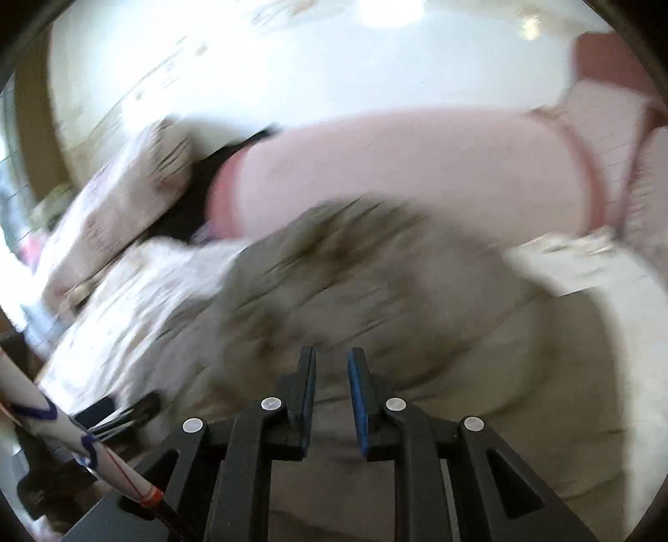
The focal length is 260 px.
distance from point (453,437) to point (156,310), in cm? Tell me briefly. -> It's about 48.0 cm.
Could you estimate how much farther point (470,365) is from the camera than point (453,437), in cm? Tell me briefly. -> Point (470,365) is farther by 7.4 cm.
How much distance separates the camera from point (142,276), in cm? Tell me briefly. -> Depth: 47.4 cm.
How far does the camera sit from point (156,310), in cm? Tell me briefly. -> It's 38.8 cm away.
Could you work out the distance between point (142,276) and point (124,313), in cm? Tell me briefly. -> Roughly 10.9 cm.
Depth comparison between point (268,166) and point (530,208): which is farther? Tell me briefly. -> Point (268,166) is the more distant one.
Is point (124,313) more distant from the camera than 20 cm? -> Yes.
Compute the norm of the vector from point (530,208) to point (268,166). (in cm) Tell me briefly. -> About 43.9 cm.
